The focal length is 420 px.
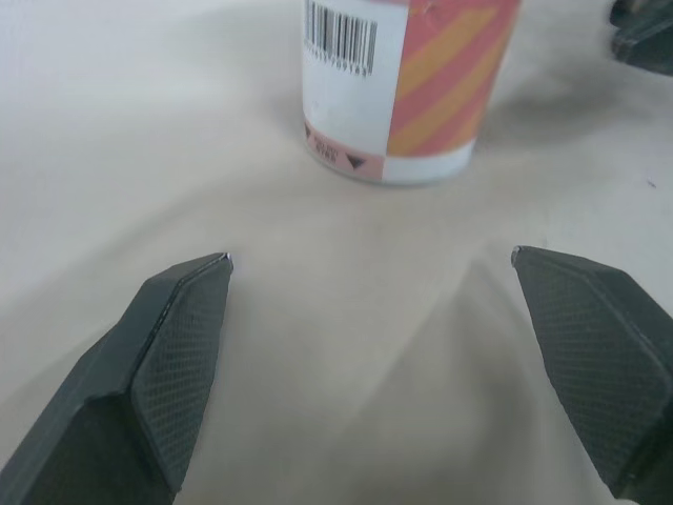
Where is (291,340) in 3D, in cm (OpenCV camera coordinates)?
(-1.2, 2.3, 10.5)

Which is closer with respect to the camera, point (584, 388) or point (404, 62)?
point (584, 388)

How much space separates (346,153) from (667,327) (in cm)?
10.2

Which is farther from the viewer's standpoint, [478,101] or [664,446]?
[478,101]

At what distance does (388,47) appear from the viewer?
0.112 m

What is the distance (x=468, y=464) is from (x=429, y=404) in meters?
0.015

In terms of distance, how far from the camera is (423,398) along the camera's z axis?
98 millimetres

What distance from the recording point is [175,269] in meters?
0.083

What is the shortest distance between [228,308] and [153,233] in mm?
38

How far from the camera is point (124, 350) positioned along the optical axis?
60 millimetres

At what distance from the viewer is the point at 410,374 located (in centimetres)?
10.2

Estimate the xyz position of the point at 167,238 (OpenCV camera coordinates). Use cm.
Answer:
(-5.2, -0.3, 12.5)

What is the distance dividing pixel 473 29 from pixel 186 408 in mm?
114

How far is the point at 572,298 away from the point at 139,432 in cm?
7.7

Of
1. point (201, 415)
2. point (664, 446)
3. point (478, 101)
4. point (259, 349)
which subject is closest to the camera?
point (664, 446)

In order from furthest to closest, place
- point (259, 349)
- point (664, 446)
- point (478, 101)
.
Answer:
point (478, 101)
point (259, 349)
point (664, 446)

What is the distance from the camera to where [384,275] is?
122mm

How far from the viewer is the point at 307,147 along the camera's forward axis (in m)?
0.162

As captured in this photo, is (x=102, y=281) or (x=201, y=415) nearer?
(x=201, y=415)

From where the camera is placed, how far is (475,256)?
128mm

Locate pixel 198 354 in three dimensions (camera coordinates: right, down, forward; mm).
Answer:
(-26, 20, 78)

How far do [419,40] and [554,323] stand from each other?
0.259 feet

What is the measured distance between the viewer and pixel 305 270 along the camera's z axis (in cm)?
12.0
